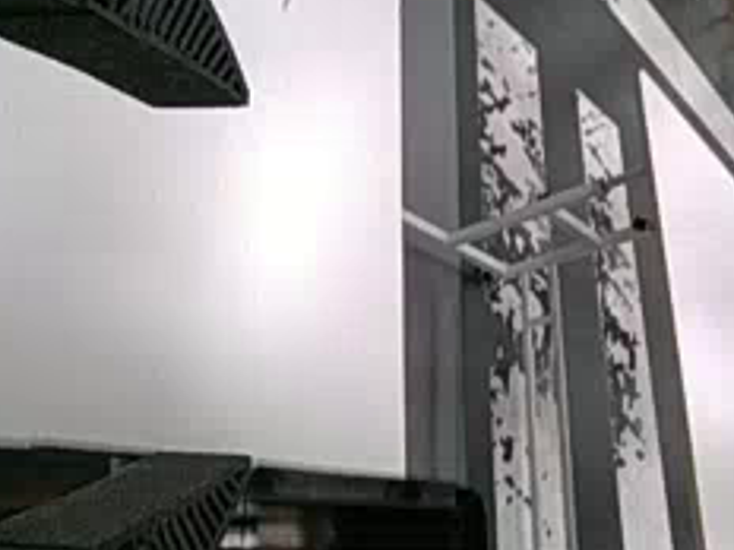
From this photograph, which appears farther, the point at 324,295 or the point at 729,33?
the point at 729,33

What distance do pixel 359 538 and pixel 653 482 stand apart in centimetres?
244.2

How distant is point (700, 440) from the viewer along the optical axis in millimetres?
1020

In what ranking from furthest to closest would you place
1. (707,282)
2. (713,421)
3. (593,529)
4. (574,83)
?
(574,83)
(593,529)
(707,282)
(713,421)

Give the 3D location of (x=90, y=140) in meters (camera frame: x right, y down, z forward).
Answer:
(-0.164, -0.081, 0.450)

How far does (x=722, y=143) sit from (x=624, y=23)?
156.9 centimetres

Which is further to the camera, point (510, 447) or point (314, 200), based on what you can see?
point (510, 447)

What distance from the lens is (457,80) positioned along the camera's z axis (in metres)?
2.211

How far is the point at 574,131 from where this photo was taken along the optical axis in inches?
109.03

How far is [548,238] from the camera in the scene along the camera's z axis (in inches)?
94.47

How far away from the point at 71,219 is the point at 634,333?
2637mm

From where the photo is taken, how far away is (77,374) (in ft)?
1.336

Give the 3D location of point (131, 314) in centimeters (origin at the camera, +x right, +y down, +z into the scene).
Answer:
(-13.6, 2.3, 43.7)

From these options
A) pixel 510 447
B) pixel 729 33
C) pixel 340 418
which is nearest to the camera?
pixel 340 418

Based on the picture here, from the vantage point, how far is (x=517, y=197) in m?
2.293

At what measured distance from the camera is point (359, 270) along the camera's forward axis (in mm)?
580

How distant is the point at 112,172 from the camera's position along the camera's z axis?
0.454 m

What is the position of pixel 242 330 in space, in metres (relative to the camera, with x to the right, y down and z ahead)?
(-0.082, 0.038, 0.488)

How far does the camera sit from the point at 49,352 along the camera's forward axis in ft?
1.315

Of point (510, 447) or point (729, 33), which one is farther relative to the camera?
point (729, 33)

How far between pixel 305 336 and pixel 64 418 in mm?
173

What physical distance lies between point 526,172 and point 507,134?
151 millimetres

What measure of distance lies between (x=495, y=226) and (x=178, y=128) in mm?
1276
